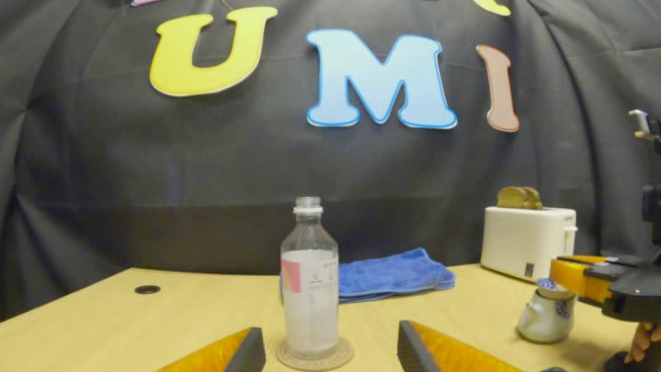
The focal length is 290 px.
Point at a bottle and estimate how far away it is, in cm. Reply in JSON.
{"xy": [310, 259], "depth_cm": 29.5}
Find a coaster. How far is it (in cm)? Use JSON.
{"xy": [303, 364], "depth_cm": 30.6}
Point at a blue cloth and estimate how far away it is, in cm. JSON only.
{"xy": [406, 272], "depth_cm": 58.9}
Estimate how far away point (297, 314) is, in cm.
30.4
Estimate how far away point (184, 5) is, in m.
0.59
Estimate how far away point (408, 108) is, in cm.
62.1
